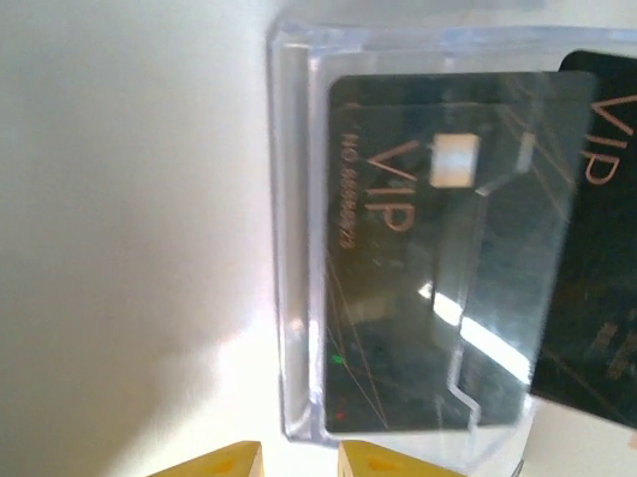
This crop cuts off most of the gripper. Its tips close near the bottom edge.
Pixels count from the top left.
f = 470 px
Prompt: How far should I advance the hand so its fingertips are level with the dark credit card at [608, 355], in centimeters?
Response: Around 3.1cm.

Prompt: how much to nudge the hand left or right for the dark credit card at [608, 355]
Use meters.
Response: Right: 0.079m.

